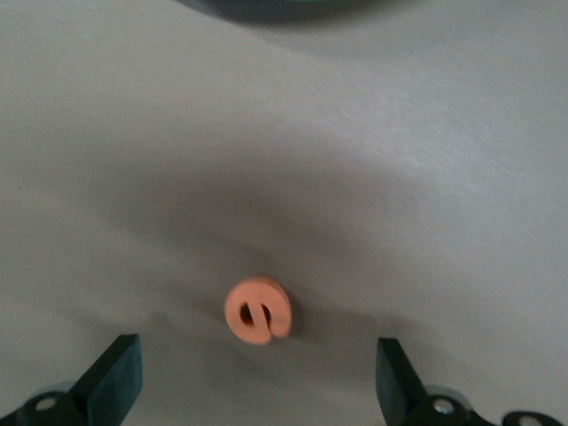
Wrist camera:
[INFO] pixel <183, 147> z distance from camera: 17 centimeters
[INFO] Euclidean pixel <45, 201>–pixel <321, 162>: 12 centimeters
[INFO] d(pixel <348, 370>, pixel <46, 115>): 17 centimeters
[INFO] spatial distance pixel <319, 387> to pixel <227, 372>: 4 centimeters
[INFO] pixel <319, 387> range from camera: 17 centimeters
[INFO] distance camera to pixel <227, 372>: 18 centimeters
